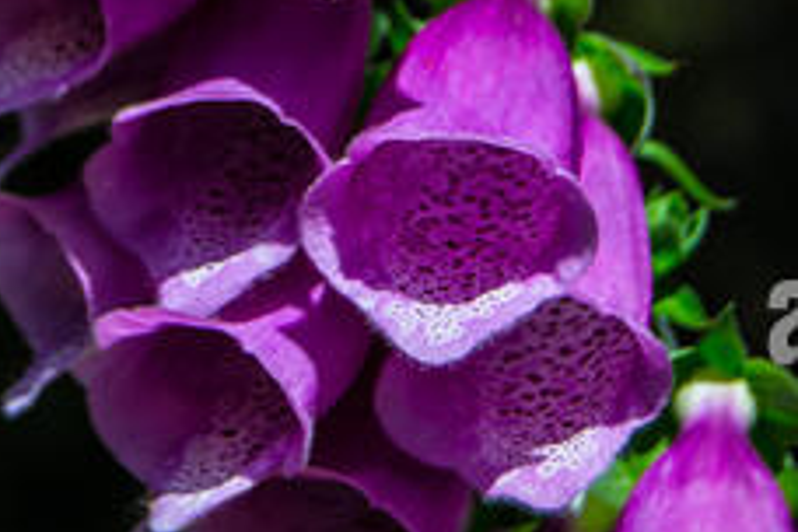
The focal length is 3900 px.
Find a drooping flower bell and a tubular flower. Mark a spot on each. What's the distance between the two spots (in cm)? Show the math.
Drooping flower bell: pixel (460, 183), depth ≈ 36.0 cm
Tubular flower: pixel (551, 365), depth ≈ 35.6 cm
Gap across the image ≈ 1.8 cm
Depth gap = 36.0 - 35.6 = 0.4 cm
Distance = √(gap across the image² + depth gap²) = √(1.8² + 0.4²) = 1.8 cm
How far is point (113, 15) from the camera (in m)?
0.370
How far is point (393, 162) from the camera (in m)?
0.359
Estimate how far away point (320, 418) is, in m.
0.368
